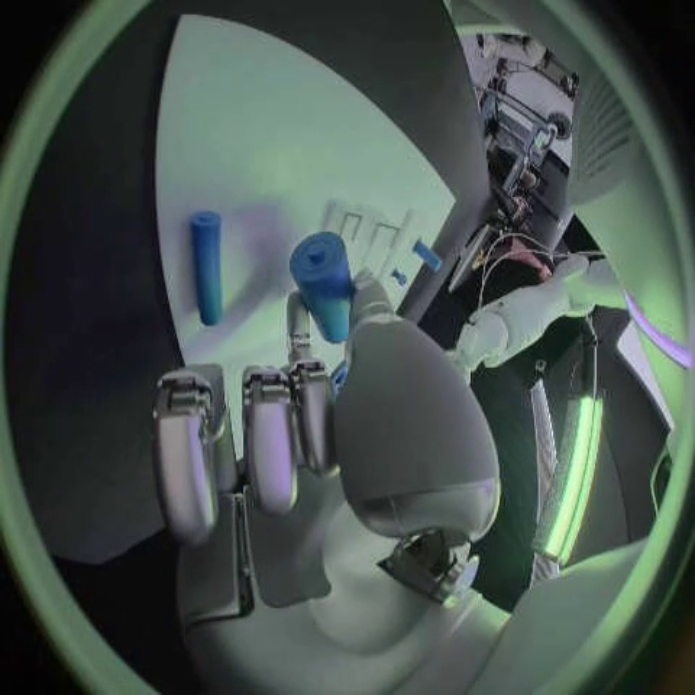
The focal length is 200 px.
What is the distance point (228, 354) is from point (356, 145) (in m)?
0.157

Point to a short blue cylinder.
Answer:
[325, 285]

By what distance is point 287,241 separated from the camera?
0.120 m

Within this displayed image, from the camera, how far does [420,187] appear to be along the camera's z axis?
0.185 metres

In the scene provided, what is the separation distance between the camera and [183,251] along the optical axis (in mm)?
74

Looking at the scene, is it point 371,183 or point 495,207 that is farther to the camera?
point 495,207

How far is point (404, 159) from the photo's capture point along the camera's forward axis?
0.463 ft

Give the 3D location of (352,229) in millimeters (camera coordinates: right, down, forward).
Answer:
(8, -73, 140)

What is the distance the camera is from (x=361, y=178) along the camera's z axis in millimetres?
127

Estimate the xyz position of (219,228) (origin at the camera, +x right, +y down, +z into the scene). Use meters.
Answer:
(-0.056, -0.043, 0.071)

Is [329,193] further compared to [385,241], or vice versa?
[385,241]

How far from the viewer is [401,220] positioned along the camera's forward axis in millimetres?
200

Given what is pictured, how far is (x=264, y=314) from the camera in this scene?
0.146 metres

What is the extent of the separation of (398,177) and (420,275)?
26.7 cm

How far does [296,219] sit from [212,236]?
0.060 m

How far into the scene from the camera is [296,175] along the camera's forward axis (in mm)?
94

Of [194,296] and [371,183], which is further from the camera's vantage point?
[371,183]

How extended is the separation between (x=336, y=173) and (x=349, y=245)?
4.8 centimetres
